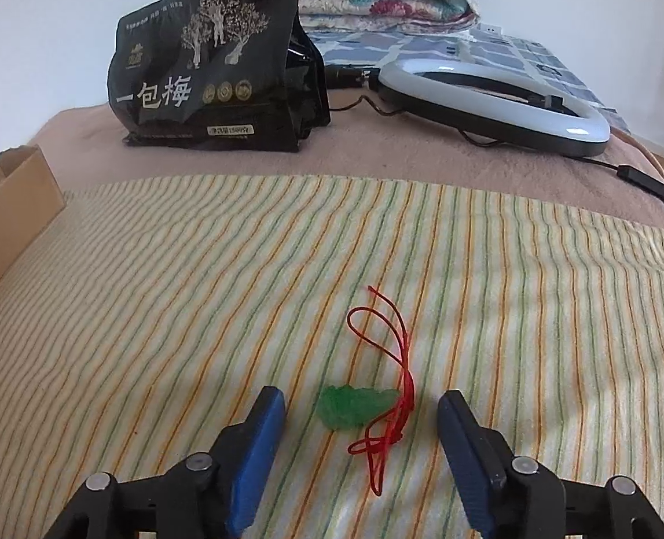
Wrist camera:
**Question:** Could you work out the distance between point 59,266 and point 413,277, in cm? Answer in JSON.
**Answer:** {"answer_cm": 22.7}

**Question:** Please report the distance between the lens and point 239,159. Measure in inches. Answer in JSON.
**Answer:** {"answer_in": 10.4}

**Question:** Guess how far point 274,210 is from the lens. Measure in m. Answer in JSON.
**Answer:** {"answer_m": 0.203}

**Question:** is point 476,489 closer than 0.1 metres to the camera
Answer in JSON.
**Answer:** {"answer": true}

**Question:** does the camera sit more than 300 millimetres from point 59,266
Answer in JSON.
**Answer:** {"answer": false}

